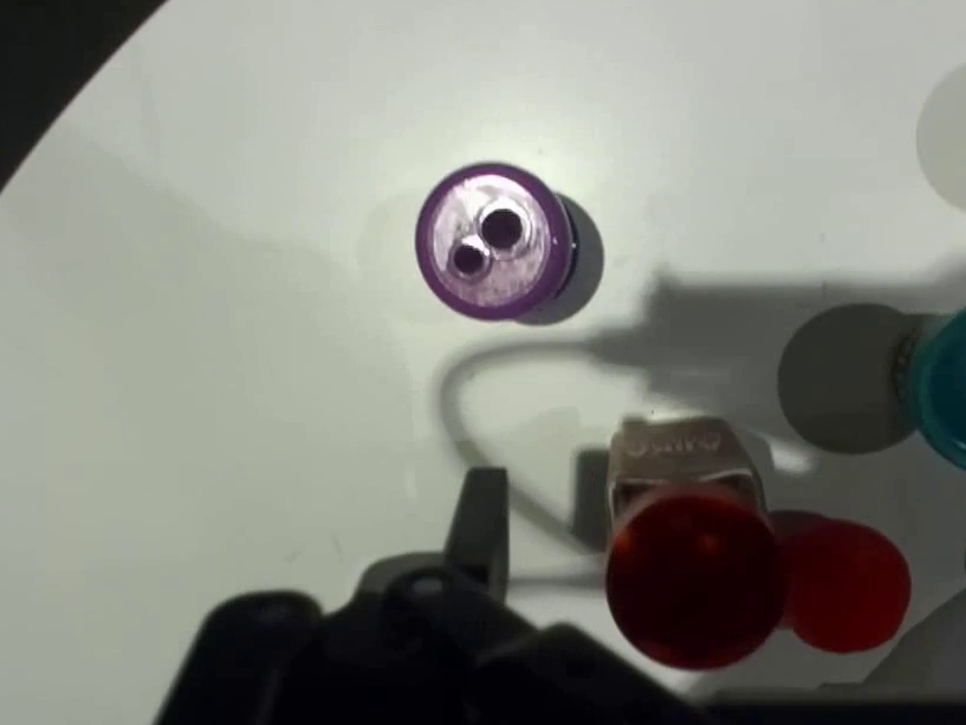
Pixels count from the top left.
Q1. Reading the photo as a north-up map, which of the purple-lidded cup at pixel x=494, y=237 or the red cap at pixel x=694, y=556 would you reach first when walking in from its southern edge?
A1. The red cap.

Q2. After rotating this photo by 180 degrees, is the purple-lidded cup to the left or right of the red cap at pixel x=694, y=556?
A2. Right.

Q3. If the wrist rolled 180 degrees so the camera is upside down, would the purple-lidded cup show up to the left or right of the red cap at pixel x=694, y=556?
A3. Right.

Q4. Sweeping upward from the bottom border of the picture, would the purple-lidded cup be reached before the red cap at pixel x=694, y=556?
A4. No.

